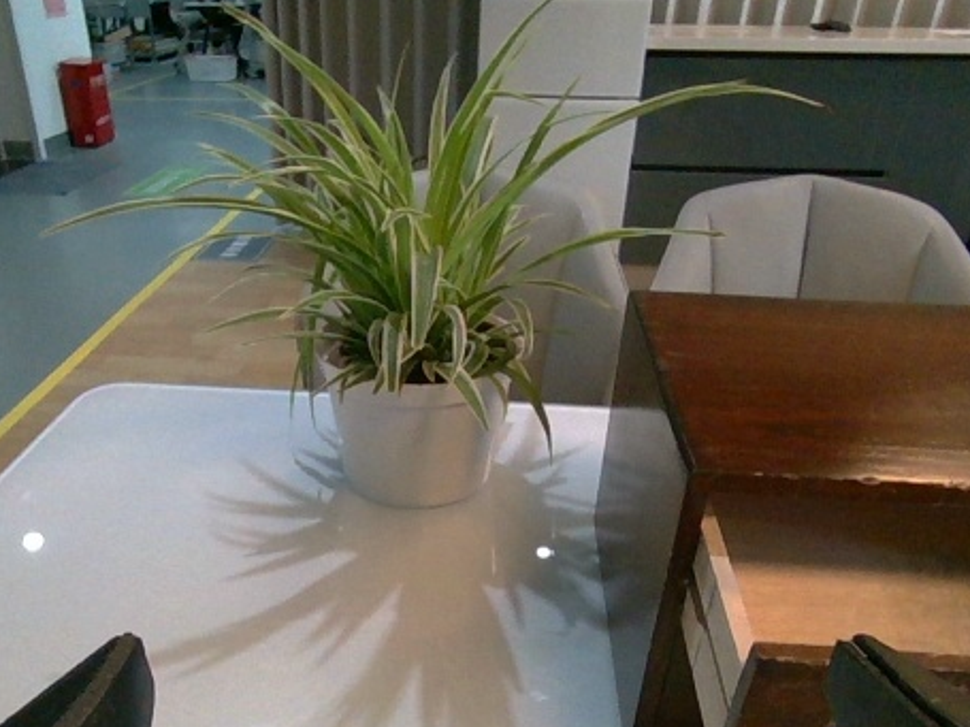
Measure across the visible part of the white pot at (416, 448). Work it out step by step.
True span ≈ 13.0 cm
Edges: (341, 447), (493, 442)
Span in pixels = √((493 - 341)² + (447 - 442)²) = 152 px
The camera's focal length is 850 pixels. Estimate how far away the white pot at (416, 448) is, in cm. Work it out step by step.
Depth = focal length × true span / span in pixels = 850 × 13.0 / 152 = 72.7 cm
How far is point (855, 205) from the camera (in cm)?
114.8
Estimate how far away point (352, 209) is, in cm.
64.6
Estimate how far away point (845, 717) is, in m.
0.10
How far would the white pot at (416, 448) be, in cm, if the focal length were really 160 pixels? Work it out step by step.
Depth = focal length × true span / span in pixels = 160 × 13.0 / 152 = 13.7 cm
